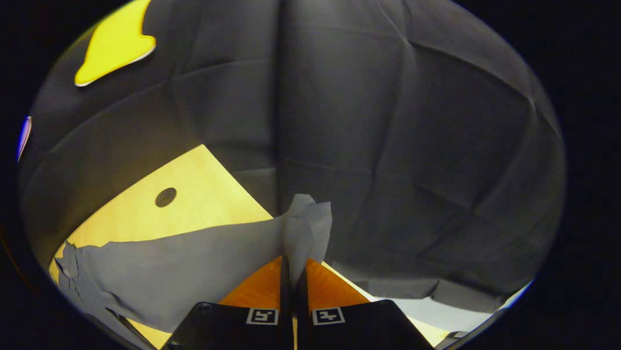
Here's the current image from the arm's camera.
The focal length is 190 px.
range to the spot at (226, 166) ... 54 cm.
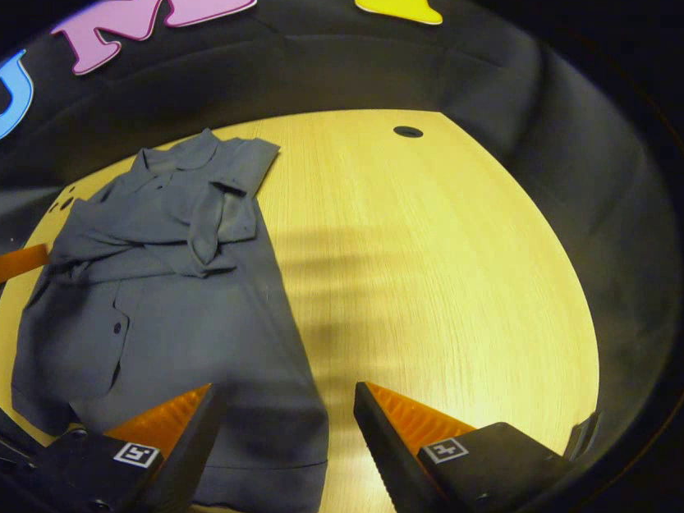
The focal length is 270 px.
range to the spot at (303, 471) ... 13 cm.
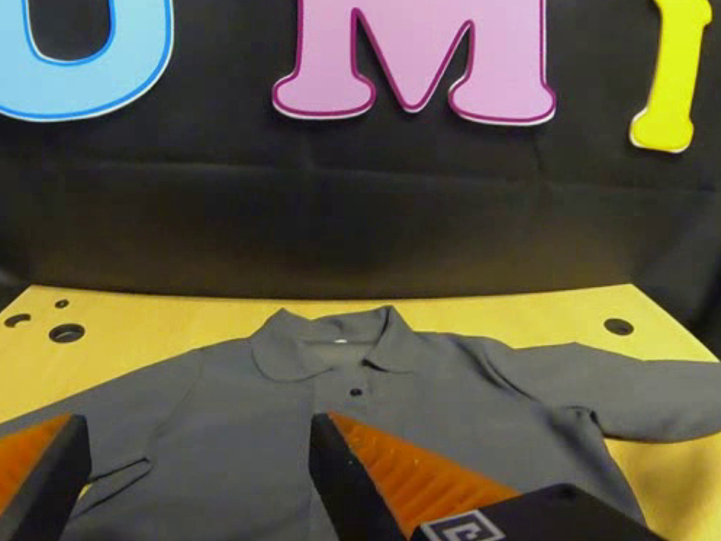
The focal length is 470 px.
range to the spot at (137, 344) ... 55 cm.
